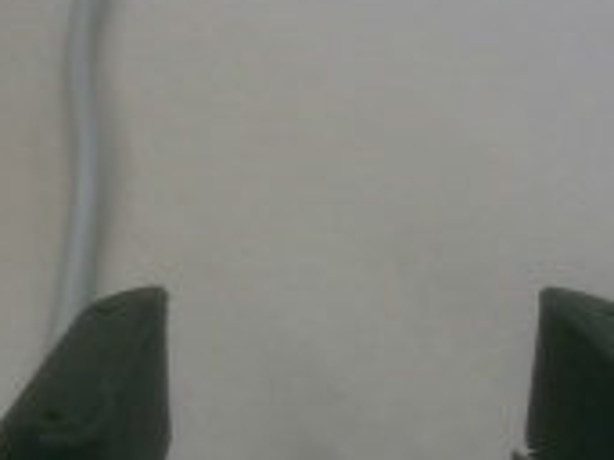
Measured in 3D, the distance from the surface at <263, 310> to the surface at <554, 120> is 3.9 in.
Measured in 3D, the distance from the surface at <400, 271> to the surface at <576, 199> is 2.0 in.
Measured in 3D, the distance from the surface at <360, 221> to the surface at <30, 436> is 5.3 in.
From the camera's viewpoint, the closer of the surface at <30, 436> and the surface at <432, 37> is the surface at <30, 436>.
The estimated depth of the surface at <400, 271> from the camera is 7.3 in.
